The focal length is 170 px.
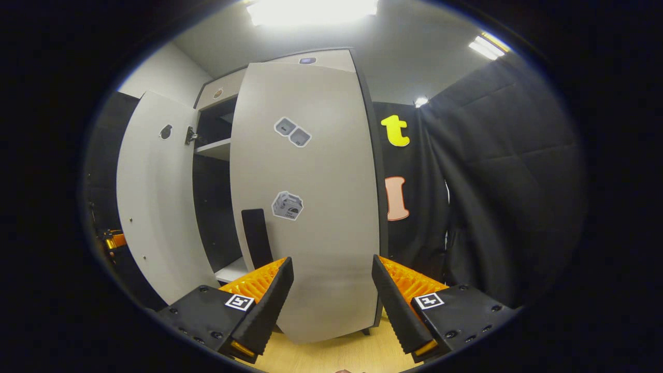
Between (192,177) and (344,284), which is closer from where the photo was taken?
(344,284)

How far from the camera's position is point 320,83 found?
0.30 m

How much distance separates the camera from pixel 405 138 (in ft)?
3.43

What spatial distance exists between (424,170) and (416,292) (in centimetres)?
112.8

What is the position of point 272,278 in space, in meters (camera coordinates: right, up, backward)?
(-0.045, -0.075, -0.102)

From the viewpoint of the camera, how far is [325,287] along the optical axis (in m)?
0.29

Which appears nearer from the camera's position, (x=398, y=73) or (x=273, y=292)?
(x=273, y=292)

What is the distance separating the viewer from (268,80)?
289 millimetres

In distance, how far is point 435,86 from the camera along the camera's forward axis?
848mm

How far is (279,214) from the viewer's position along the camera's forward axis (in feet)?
0.94

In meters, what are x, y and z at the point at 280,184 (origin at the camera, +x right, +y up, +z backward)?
(-0.094, 0.012, -0.287)

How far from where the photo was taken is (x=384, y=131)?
1.03 m

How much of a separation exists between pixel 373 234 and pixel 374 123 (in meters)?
0.25

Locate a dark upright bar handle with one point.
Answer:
(256, 235)

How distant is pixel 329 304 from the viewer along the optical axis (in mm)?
296

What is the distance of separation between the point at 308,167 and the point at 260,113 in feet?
0.56

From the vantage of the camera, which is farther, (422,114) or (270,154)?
(422,114)

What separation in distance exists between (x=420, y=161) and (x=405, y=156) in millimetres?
133
